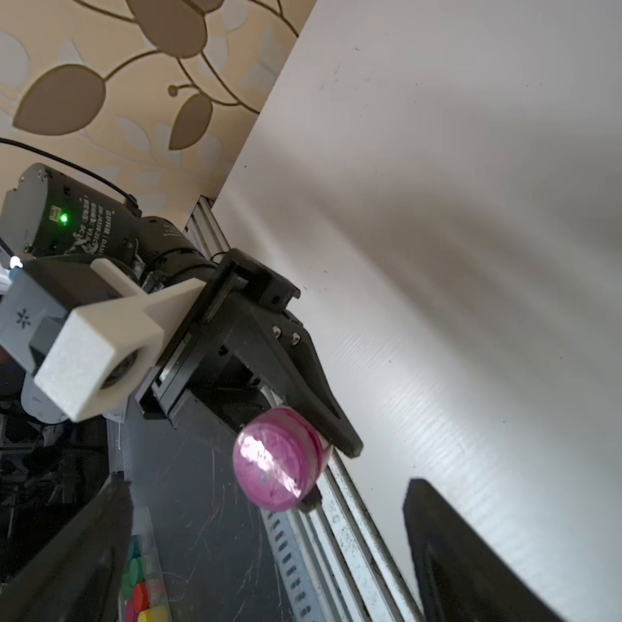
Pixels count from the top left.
is it lined up with the paint jar @ (282,454) within 0.3 inches or not
No.
